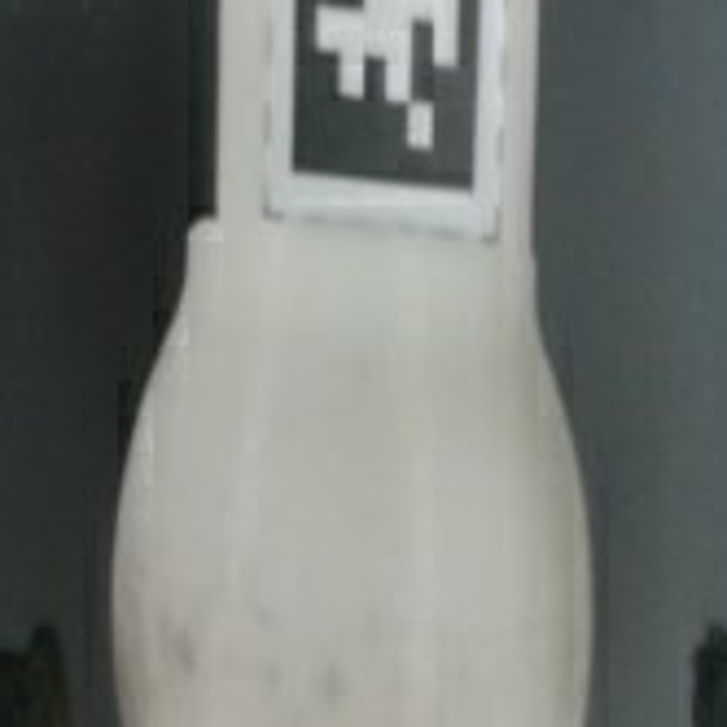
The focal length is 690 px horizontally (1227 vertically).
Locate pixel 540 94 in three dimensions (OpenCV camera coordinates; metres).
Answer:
(0.029, -0.025, 0.114)

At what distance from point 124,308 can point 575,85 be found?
7.8 centimetres

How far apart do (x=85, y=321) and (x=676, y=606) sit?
107mm

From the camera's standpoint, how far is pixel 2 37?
0.366ft

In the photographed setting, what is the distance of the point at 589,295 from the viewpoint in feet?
0.388

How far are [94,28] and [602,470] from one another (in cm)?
9.5

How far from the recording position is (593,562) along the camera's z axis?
12.4cm

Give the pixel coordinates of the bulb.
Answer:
[356, 427]

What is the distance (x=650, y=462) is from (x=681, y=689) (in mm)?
25

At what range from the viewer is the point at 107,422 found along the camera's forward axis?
119mm

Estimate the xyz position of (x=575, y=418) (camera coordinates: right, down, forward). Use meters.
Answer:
(0.036, 0.005, 0.121)

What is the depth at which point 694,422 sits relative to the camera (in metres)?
0.121

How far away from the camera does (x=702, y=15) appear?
113mm

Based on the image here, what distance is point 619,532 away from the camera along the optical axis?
123 mm

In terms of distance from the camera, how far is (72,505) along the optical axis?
12.1 centimetres
